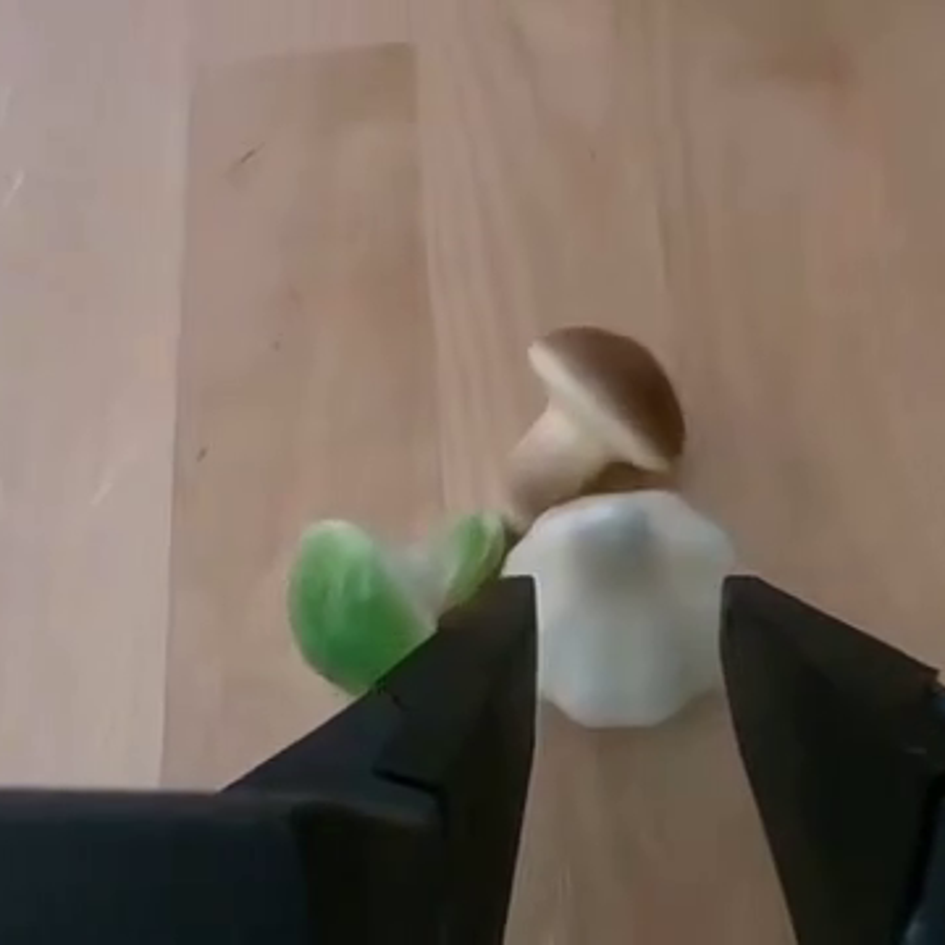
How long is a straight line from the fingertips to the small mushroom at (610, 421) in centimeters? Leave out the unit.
3.5
